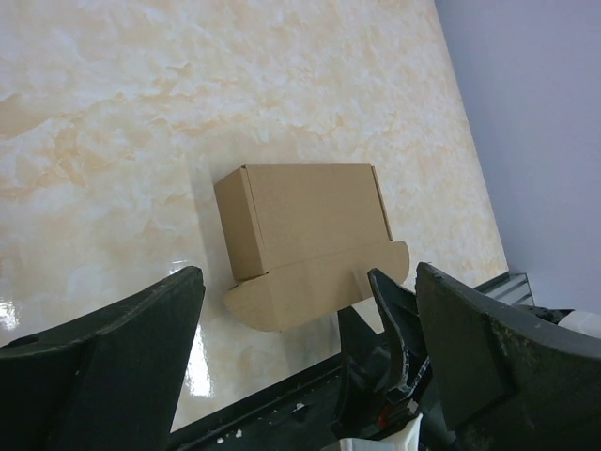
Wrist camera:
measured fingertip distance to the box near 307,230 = 185 mm
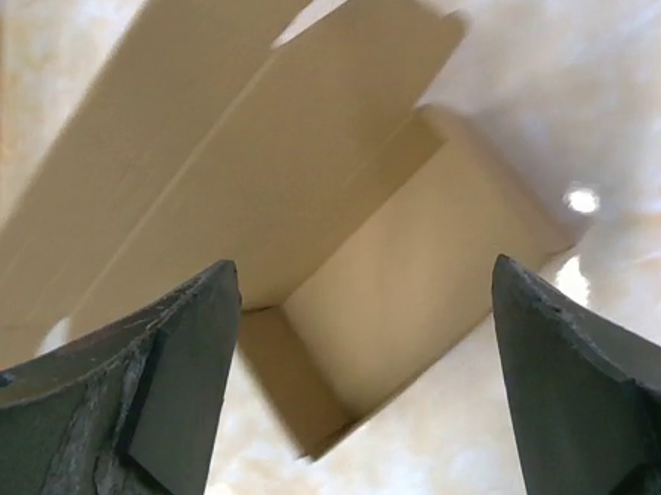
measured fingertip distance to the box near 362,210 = 189 mm
